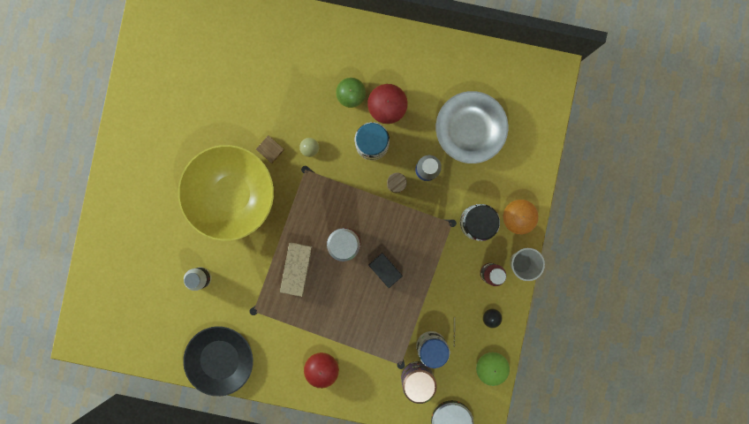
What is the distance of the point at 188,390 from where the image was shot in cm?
272.5

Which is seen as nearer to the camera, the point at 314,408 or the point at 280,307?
the point at 280,307

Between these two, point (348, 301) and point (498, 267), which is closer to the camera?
point (348, 301)

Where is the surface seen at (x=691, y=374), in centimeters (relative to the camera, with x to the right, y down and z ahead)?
(88.3, 45.4, 272.6)

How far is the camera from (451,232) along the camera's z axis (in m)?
2.016

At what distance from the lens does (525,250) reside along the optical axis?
1.940 metres

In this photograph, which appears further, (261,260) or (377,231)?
(261,260)

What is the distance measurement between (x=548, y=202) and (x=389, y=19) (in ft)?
1.638

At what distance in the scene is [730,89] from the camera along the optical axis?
8.969 ft

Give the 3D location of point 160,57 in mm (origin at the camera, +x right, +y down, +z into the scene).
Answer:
(-443, -318, 2020)

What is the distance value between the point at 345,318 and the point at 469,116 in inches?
21.71

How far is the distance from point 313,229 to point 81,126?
1.278m

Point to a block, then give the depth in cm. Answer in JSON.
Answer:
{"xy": [385, 270], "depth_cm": 167.5}

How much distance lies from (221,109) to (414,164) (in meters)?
0.415

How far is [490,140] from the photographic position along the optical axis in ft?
6.590

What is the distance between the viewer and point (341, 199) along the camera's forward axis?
1.705 meters

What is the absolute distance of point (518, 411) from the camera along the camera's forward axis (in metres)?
2.725

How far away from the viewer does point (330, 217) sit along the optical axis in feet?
5.593

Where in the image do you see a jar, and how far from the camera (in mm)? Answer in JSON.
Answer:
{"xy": [433, 350], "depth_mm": 1894}
